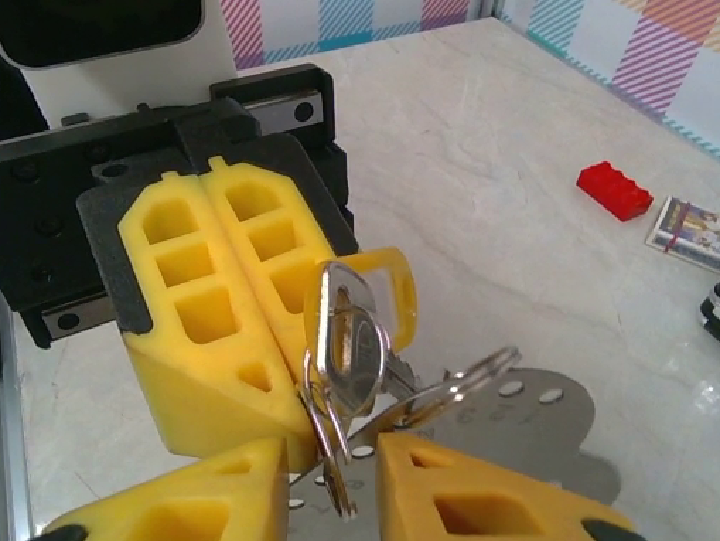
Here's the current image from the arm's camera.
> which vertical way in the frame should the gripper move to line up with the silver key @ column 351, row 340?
Up
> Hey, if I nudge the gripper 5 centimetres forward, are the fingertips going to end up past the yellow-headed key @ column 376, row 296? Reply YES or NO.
YES
